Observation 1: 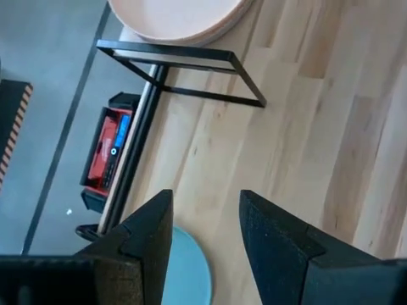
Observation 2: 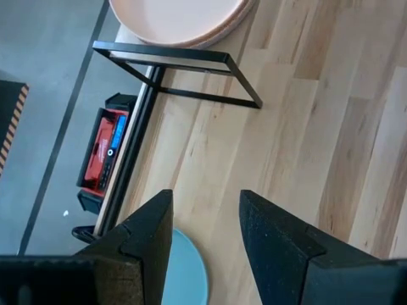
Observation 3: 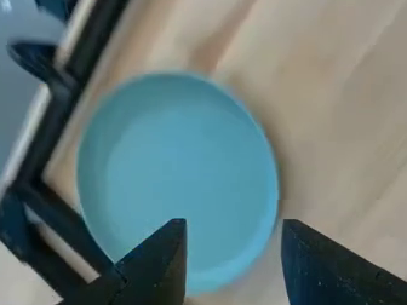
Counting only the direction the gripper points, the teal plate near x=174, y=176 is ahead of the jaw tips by 225 mm.
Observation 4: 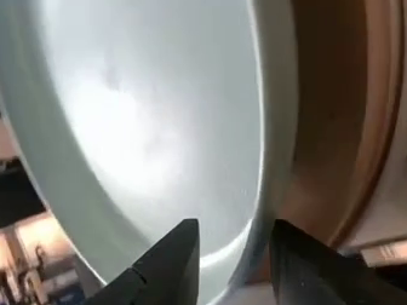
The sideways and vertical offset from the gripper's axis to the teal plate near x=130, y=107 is 44 mm to the left and 21 mm up.
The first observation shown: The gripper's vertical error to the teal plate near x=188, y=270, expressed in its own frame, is 269 mm down.
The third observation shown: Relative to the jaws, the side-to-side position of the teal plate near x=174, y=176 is 36 mm to the left.
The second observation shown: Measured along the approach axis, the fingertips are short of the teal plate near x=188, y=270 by 250 mm.
